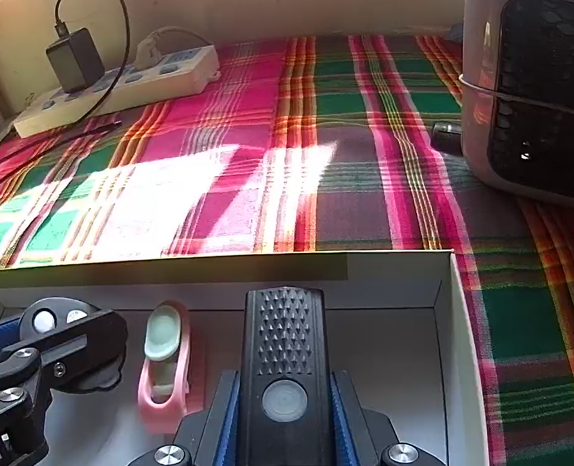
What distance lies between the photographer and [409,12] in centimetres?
37.9

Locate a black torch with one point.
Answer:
(286, 378)

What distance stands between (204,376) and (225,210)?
0.099 meters

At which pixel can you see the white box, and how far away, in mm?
(454, 340), 115 mm

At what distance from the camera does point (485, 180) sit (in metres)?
0.189

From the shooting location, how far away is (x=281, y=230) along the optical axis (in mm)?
195

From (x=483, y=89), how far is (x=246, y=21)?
0.345m

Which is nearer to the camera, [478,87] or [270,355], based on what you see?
[270,355]

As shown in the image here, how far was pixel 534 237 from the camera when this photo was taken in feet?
0.552

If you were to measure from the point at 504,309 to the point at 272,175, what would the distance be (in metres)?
0.148

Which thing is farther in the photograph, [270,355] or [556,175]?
[556,175]

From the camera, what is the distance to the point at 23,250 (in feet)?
0.735

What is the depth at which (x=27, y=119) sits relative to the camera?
37.0 centimetres

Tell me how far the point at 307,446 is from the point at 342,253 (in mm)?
65

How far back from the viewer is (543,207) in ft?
0.593

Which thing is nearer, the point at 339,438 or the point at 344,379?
the point at 339,438

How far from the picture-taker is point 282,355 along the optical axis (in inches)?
4.47

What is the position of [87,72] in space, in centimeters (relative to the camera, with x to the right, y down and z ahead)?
(-21.6, -18.5, 35.8)

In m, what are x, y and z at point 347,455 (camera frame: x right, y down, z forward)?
(0.014, 0.049, 0.075)
